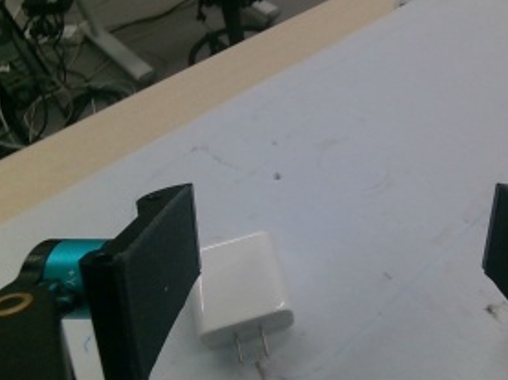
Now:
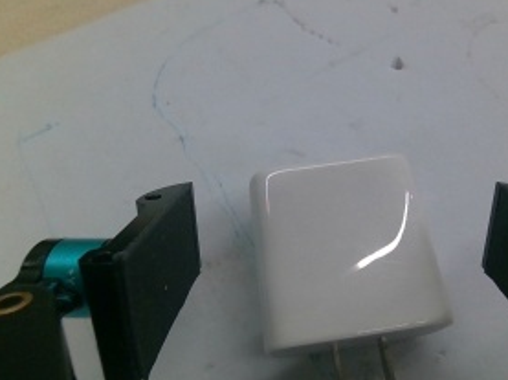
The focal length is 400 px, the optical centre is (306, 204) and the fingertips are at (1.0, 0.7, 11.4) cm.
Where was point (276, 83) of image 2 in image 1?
[204, 198]
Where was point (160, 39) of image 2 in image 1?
[133, 181]
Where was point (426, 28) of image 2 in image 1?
[294, 152]
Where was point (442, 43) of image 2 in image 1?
[303, 159]
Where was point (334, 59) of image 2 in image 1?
[239, 178]
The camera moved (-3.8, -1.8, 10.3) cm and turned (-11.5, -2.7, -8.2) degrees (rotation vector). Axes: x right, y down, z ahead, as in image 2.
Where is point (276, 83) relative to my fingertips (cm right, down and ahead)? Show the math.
Same point in image 1: (204, 198)
Lens distortion: small
With the camera's turn undone = (204, 198) rotated by (11.5, 2.7, 8.2) degrees = (229, 104)
Parallax in x = 229 - 276 = -47 px
Pixels from centre = 229 - 306 = -77 px
Depth = (focal length * move right - pixels from centre * move ahead) / parallax = (400 * (-3.8) - (-77) * 10.3) / (-47) = (-1520 - (-793.1)) / (-47) = -726.9 / (-47) = 15.5 cm
Right of the camera = (x - centre x) * depth / focal length = (276 - 306) * 15.5 / 400 = -1.2 cm
Down from the camera = (y - centre y) * depth / focal length = (83 - 204) * 15.5 / 400 = -4.7 cm
From the fingertips = (right, down, depth) - fingertips = (-1.2, -4.7, 15.5) - (1.0, 0.7, 11.4) = (-2.2, -5.4, 4.1) cm
Between the fingers? no
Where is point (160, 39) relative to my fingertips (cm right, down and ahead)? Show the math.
Same point in image 1: (133, 181)
Lens distortion: small
With the camera's turn undone = (133, 181) rotated by (11.5, 2.7, 8.2) degrees = (160, 76)
Parallax in y = 76 - 39 = 37 px
Pixels from centre = 76 - 204 = -128 px
Depth = (focal length * move down - pixels from centre * move ahead) / parallax = (400 * (-1.8) - (-128) * 10.3) / 37 = (-720 - (-1318.4)) / 37 = 598.4 / 37 = 16.2 cm
Right of the camera = (x - centre x) * depth / focal length = (160 - 306) * 16.2 / 400 = -5.9 cm
Down from the camera = (y - centre y) * depth / focal length = (39 - 204) * 16.2 / 400 = -6.7 cm
From the fingertips = (right, down, depth) - fingertips = (-5.9, -6.7, 16.2) - (1.0, 0.7, 11.4) = (-6.9, -7.4, 4.8) cm
Between the fingers? no
